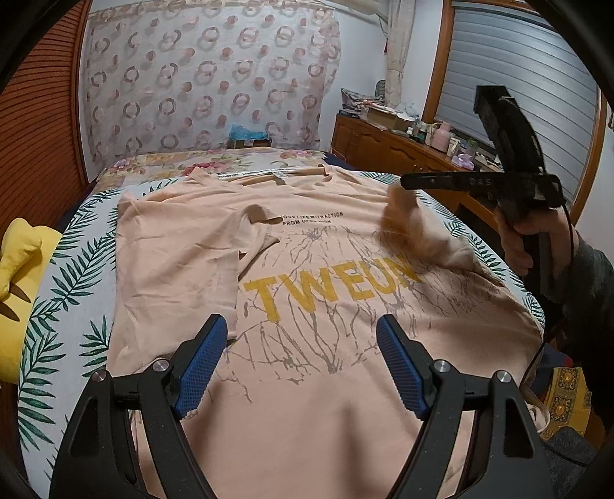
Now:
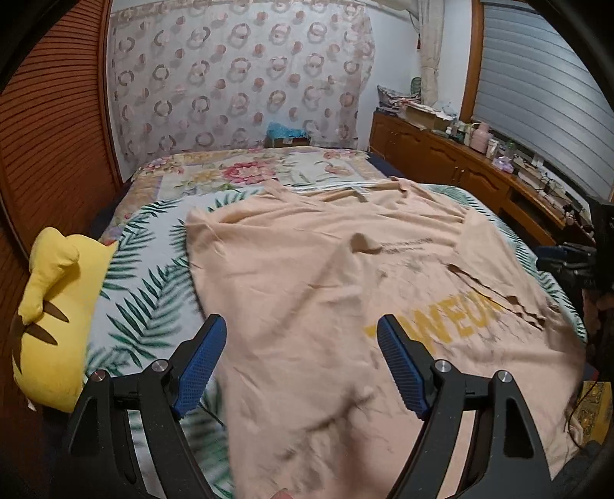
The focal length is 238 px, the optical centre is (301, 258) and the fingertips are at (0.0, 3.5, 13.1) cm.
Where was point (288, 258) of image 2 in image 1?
[190, 226]
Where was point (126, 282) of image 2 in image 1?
[70, 251]
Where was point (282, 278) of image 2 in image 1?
[180, 241]
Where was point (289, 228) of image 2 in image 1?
[200, 204]
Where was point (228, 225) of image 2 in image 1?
[148, 202]
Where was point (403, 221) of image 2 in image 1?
[317, 200]
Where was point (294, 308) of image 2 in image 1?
[180, 262]
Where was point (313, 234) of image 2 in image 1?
[218, 208]
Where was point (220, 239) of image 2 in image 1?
[141, 213]
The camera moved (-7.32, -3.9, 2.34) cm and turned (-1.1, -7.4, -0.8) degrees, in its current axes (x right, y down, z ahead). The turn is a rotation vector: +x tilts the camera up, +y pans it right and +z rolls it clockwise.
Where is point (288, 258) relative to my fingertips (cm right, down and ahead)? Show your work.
Match in image 1: (190, 226)
Lens distortion: too large to triangulate
Depth by eye ≈ 21.6 cm
Right of the camera = (x − centre x) × depth ÷ focal length = (288 − 301) × 21.6 ÷ 238 = -1.2 cm
Down from the camera = (y − centre y) × depth ÷ focal length = (258 − 258) × 21.6 ÷ 238 = 0.0 cm
Offset = (right, down, depth) − fingertips = (-1.2, 0.0, 21.6) − (0.0, 3.5, 13.1) = (-1.2, -3.5, 8.5) cm
Between the fingers? no
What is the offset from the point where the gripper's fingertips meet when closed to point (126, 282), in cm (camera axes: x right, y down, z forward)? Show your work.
Match in image 1: (70, 251)
Lens distortion: too large to triangulate
Depth by eye ≈ 18.7 cm
Right of the camera ≈ -17.2 cm
Down from the camera ≈ 2.4 cm
Offset = (right, down, depth) − fingertips = (-17.2, 2.4, 18.7) − (0.0, 3.5, 13.1) = (-17.2, -1.1, 5.6) cm
Between the fingers? no
